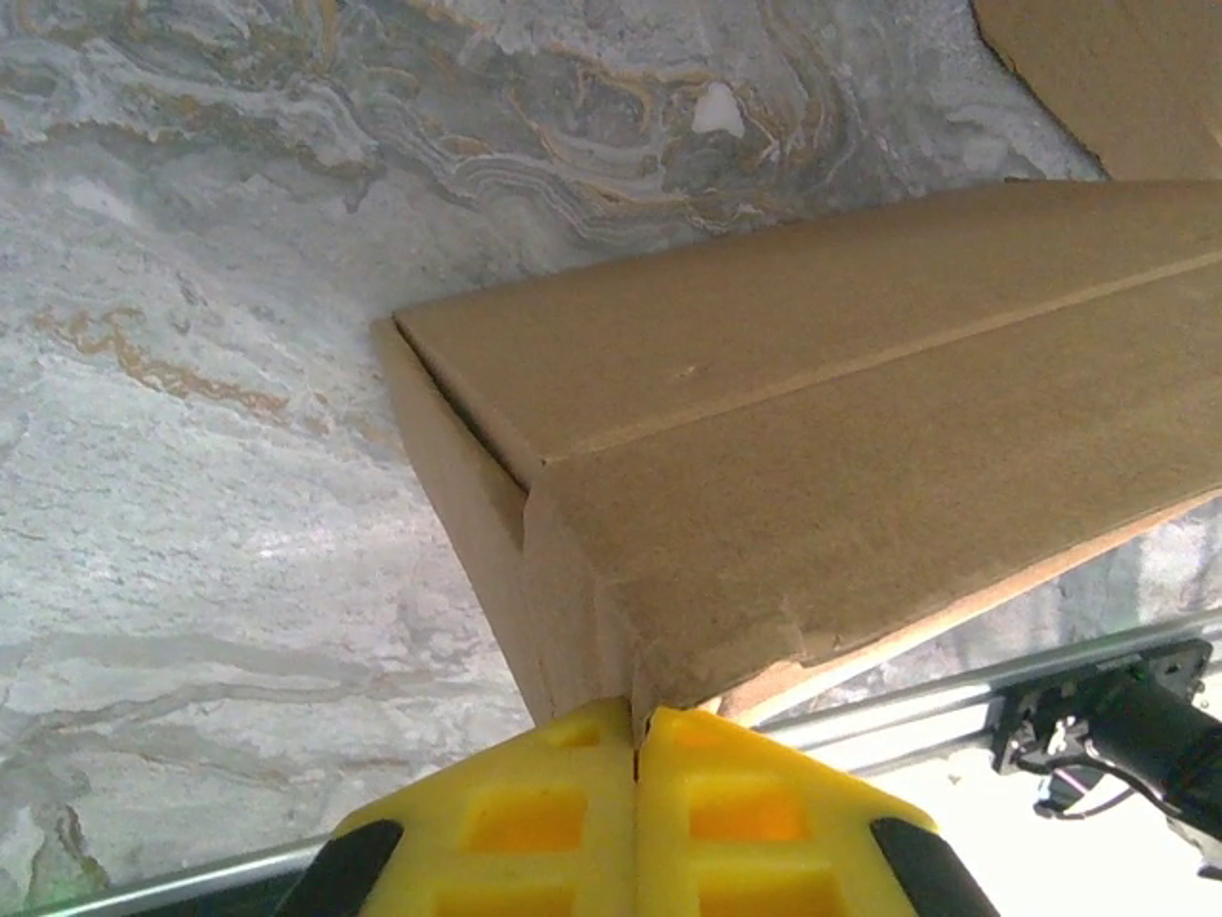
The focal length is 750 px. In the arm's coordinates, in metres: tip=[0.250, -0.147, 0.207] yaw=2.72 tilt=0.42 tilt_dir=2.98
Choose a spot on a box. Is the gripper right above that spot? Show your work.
Box: pixel (1127, 71)
Going straight down, the gripper lands at: (412, 388)
Gap right in the image ≈ 0.321 m
Gap up in the image ≈ 0.113 m
Image right, in the arm's axes = (cos(yaw), sin(yaw)) = (cos(2.72), sin(2.72)) = (-0.912, 0.409)
Image up, in the arm's axes = (-sin(yaw), cos(yaw)) = (-0.409, -0.912)
Move = gap right × image right + gap up × image up = 0.321 × (-0.912, 0.409) + 0.113 × (-0.409, -0.912) = (-0.339, 0.028) m
New position = tip + move = (0.250, -0.147) + (-0.339, 0.028) = (-0.089, -0.119) m
Length of the move = √((-0.339)² + 0.028²) = 0.340 m
Lined up (within 0.02 m)? 0.340 ≥ 0.02, so no
